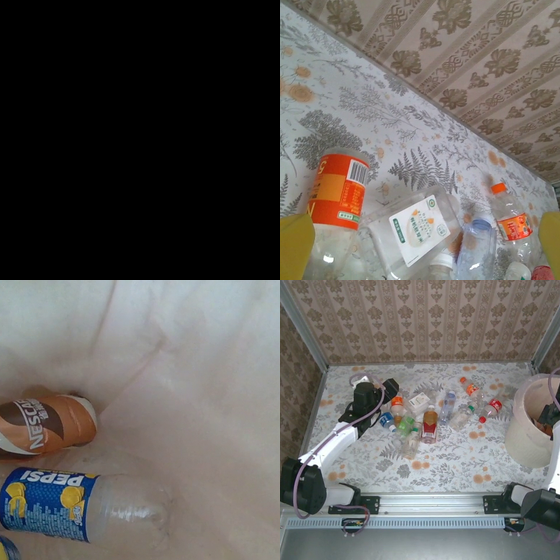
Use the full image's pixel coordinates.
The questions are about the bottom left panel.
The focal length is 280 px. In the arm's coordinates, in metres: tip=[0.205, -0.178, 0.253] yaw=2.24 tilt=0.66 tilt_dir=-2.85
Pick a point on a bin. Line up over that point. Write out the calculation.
Bin: pixel (234, 381)
Spot straight below the gripper: (100, 521)
Gap right in the picture ~ 0.055 m
Gap up in the picture ~ 0.074 m
Picture right, in the arm's axes = (cos(yaw), sin(yaw)) = (cos(2.24), sin(2.24)) = (-0.620, 0.784)
Picture up, in the arm's axes = (-sin(yaw), cos(yaw)) = (-0.784, -0.620)
Move = gap right * picture right + gap up * picture up = 0.055 * (-0.620, 0.784) + 0.074 * (-0.784, -0.620) = (-0.092, -0.003) m
Goal = tip + move = (0.205, -0.178) + (-0.092, -0.003) = (0.113, -0.181) m
Length of the move = sqrt((-0.092)**2 + (-0.003)**2) = 0.092 m
Lined up to begin with (within 0.02 m)? 0.092 >= 0.02, so no
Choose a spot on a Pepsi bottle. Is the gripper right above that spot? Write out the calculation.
Pepsi bottle: pixel (83, 506)
Spot straight below the gripper: (100, 521)
Gap right in the picture ~ -0.012 m
Gap up in the picture ~ 0.011 m
Picture right, in the arm's axes = (cos(yaw), sin(yaw)) = (cos(2.24), sin(2.24)) = (-0.620, 0.784)
Picture up, in the arm's axes = (-sin(yaw), cos(yaw)) = (-0.784, -0.620)
Move = gap right * picture right + gap up * picture up = -0.012 * (-0.620, 0.784) + 0.011 * (-0.784, -0.620) = (-0.001, -0.016) m
Goal = tip + move = (0.205, -0.178) + (-0.001, -0.016) = (0.204, -0.194) m
Length of the move = sqrt((-0.001)**2 + (-0.016)**2) = 0.016 m
Lined up (within 0.02 m)? 0.016 < 0.02, so yes
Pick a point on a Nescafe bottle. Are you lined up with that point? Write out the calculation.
Nescafe bottle: pixel (19, 435)
Spot straight below the gripper: (100, 521)
Gap right in the picture ~ -0.062 m
Gap up in the picture ~ 0.067 m
Picture right, in the arm's axes = (cos(yaw), sin(yaw)) = (cos(2.24), sin(2.24)) = (-0.620, 0.784)
Picture up, in the arm's axes = (-sin(yaw), cos(yaw)) = (-0.784, -0.620)
Move = gap right * picture right + gap up * picture up = -0.062 * (-0.620, 0.784) + 0.067 * (-0.784, -0.620) = (-0.014, -0.090) m
Goal = tip + move = (0.205, -0.178) + (-0.014, -0.090) = (0.191, -0.268) m
Length of the move = sqrt((-0.014)**2 + (-0.090)**2) = 0.091 m
Lined up (within 0.02 m)? 0.091 >= 0.02, so no
